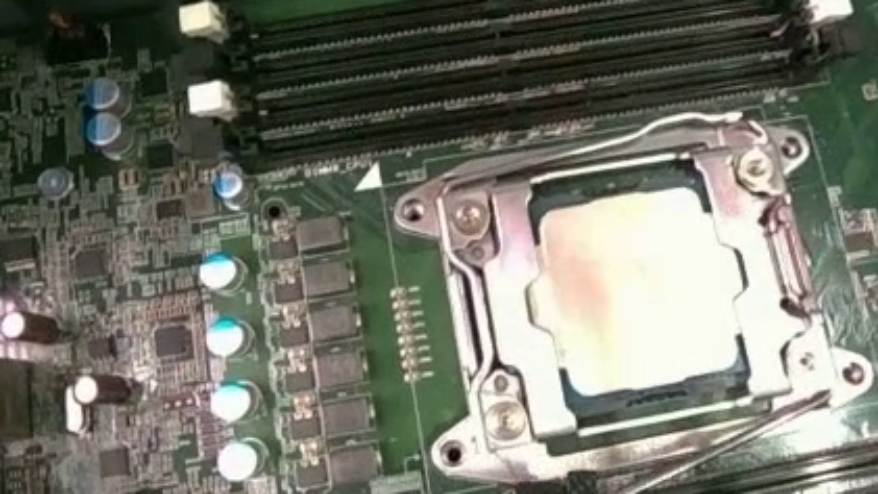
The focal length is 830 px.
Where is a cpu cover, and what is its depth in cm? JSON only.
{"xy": [472, 284], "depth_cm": 18.9}
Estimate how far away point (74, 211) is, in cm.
19.2
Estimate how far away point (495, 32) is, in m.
0.205
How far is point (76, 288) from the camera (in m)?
0.188
